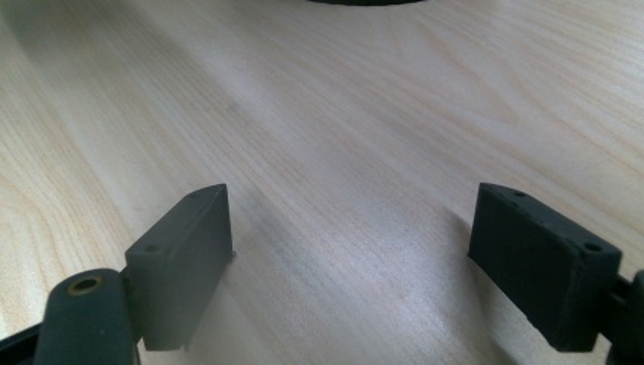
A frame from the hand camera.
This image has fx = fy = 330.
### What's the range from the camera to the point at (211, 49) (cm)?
approximately 15.3 cm

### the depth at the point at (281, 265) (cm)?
approximately 10.3 cm

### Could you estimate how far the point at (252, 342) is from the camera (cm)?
approximately 9.3 cm

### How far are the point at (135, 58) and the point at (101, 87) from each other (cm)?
approximately 2.1 cm

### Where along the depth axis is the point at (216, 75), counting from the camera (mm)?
approximately 145 mm

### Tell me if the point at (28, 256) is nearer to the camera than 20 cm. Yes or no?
yes

